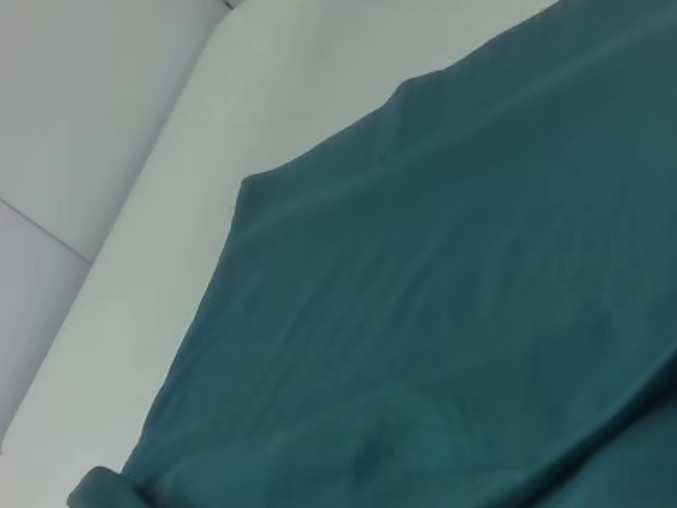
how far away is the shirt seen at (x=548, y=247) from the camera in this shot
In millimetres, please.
The depth is 458 mm.
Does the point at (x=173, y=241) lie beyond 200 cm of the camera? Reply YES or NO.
NO
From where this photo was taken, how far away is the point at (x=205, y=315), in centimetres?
71.4 cm or so.
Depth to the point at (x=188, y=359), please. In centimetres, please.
Depth: 69.2 cm.
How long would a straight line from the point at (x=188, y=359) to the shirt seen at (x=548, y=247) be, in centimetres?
Looks like 31.1 cm.
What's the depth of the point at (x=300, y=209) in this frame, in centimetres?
It's roughly 70.3 cm from the lens.
